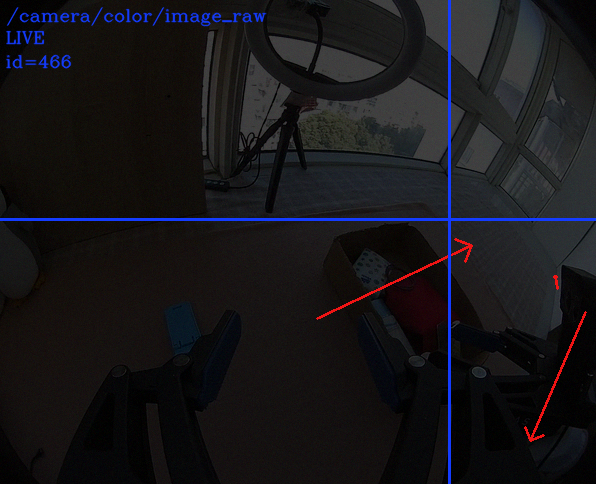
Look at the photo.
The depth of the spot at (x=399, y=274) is 0.350 meters.
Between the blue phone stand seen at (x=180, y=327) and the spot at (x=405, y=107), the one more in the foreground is the blue phone stand seen at (x=180, y=327).
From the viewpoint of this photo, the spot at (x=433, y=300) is 0.286 meters away.
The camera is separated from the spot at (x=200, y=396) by 0.060 meters.
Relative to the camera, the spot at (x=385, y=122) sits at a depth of 0.582 meters.
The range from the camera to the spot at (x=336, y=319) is 0.297 meters.
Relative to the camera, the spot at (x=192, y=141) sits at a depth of 0.288 meters.
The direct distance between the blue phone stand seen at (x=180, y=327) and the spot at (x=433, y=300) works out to 0.335 meters.
